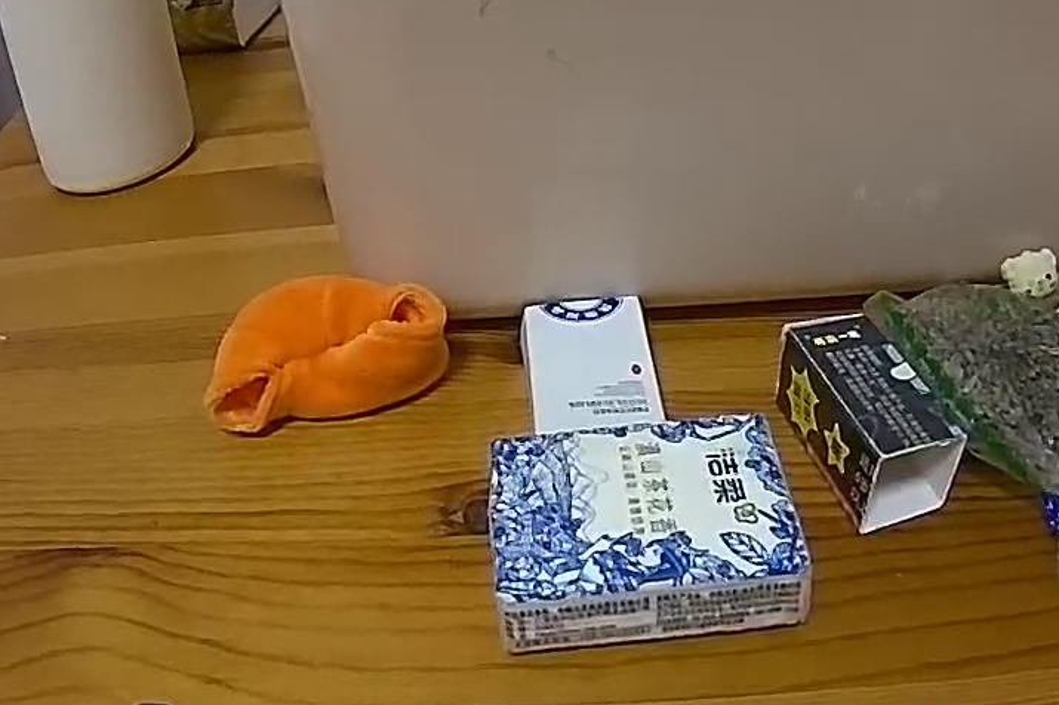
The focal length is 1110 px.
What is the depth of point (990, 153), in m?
0.270
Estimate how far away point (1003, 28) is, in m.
0.243
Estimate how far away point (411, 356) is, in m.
0.281
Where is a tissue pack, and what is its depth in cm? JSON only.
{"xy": [649, 530], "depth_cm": 22.4}
